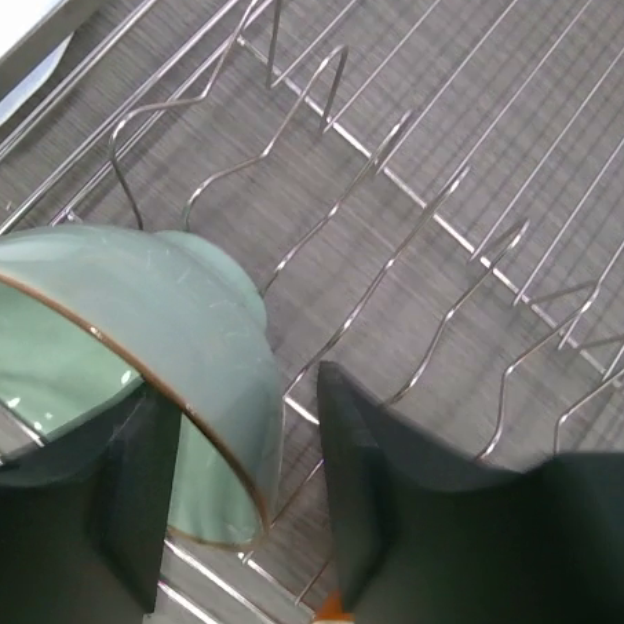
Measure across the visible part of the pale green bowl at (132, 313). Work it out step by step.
True span ~ 7.2 cm
Edges: (85, 412), (207, 242)
Span in the image = sqrt((207 - 85)**2 + (412 - 242)**2) = 209 px
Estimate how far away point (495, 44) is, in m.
0.294
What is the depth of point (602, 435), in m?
0.288
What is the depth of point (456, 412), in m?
0.272
